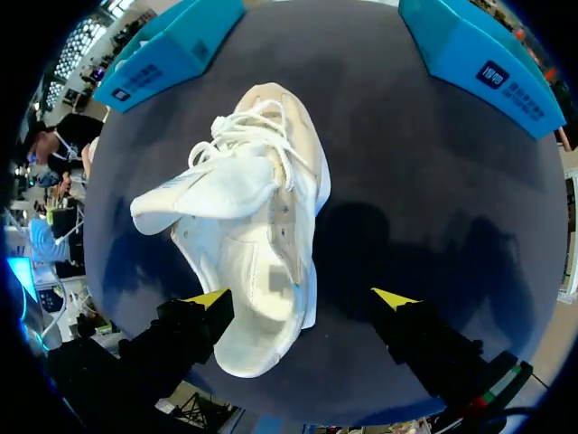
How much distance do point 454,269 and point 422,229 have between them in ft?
0.257

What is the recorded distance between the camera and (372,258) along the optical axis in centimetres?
20.1

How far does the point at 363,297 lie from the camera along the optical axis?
20.1cm

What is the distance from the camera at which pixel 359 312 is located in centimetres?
20.1

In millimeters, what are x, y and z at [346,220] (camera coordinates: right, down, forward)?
(50, -2, 207)

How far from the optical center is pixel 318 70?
21.5 cm

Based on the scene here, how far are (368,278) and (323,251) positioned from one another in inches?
2.39

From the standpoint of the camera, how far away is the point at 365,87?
0.670 ft

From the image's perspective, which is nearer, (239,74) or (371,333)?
(371,333)

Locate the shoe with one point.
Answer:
(245, 227)

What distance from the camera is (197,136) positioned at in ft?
0.795

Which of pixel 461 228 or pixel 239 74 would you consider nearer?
pixel 461 228

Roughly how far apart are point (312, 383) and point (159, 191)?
300 millimetres

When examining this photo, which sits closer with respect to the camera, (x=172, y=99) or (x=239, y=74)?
(x=239, y=74)

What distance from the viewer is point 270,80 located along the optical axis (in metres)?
0.225

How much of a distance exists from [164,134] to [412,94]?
1.372 ft

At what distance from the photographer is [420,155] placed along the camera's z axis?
0.193 m

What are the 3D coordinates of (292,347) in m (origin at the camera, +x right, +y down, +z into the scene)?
(-0.012, 0.166, 0.212)
